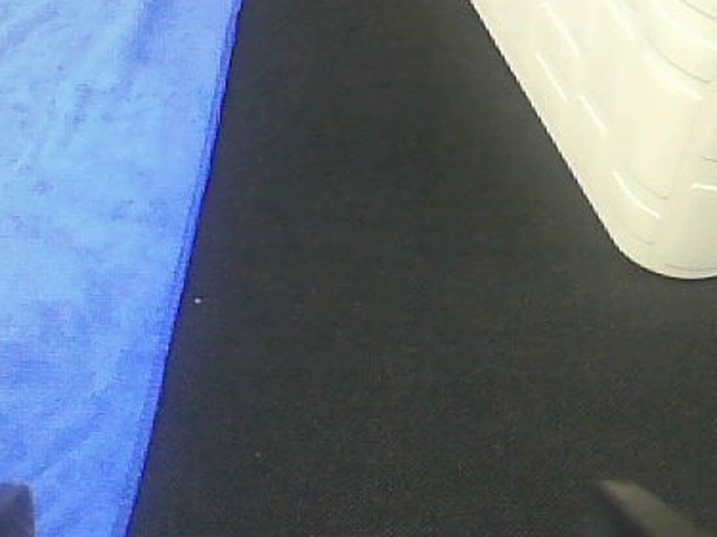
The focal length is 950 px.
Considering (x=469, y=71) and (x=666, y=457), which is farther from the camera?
(x=469, y=71)

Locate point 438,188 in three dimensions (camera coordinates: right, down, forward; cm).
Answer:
(3.9, -3.9, 46.9)

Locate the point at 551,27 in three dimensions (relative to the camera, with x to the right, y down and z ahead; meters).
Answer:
(0.092, -0.115, 0.472)

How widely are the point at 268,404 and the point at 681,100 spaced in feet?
0.65

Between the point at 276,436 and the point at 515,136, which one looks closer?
the point at 276,436

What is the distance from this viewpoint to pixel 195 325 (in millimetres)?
414

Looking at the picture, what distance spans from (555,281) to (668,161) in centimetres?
7.1

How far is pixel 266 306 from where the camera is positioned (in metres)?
0.42

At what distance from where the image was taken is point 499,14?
53.1cm

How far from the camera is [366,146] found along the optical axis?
486 millimetres

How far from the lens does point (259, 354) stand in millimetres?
405

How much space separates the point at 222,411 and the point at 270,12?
0.27m

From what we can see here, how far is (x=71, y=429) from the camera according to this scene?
0.38 m

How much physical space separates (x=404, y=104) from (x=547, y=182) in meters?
0.09

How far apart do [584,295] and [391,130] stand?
134 mm

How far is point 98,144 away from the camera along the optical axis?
1.594 feet

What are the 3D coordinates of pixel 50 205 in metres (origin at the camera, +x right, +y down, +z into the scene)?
(-0.149, -0.031, 0.459)

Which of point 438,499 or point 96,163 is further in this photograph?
point 96,163

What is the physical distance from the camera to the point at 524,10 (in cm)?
49.8

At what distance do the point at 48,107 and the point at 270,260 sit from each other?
16.2cm

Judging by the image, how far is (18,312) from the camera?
417 mm
